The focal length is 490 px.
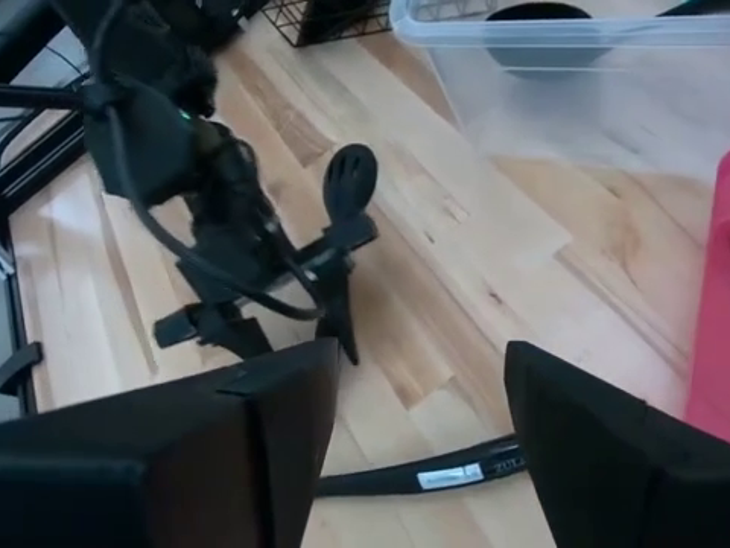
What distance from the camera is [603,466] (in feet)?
0.223

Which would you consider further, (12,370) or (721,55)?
(12,370)

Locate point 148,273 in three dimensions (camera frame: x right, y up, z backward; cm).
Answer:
(-23.0, 0.1, -52.9)

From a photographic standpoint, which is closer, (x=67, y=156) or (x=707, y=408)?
(x=707, y=408)

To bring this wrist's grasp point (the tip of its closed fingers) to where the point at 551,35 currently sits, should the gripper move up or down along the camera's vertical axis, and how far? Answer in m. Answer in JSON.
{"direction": "up", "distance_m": 0.146}

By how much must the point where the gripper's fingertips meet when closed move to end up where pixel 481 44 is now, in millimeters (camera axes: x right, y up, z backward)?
(54, 152, -175)

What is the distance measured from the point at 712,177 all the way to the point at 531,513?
0.264m

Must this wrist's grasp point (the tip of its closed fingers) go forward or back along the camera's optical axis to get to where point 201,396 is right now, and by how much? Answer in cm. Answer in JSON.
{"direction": "back", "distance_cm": 4.6}

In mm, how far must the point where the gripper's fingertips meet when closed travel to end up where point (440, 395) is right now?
257

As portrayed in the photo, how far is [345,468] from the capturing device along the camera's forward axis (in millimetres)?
357

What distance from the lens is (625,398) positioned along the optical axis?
76 mm

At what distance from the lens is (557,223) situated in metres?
0.374

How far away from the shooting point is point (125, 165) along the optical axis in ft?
0.945

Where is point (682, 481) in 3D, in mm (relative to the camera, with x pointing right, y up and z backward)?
(35, -23, -53)

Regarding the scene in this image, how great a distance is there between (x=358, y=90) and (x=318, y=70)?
7.0 centimetres

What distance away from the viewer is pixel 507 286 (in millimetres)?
368

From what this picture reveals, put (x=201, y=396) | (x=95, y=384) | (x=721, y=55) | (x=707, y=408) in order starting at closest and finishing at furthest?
(x=201, y=396)
(x=721, y=55)
(x=707, y=408)
(x=95, y=384)

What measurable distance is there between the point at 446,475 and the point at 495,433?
0.047 meters

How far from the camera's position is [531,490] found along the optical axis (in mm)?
306

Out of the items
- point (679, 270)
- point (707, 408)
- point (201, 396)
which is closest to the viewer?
point (201, 396)

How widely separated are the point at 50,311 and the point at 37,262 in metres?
0.091

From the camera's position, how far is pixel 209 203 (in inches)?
13.52

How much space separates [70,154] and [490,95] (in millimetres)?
594

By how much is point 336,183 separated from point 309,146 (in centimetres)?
7.4

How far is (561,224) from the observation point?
0.372 metres

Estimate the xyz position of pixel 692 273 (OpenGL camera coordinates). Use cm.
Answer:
(21.8, 0.1, -32.2)

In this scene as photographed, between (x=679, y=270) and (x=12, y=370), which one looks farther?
(x=12, y=370)
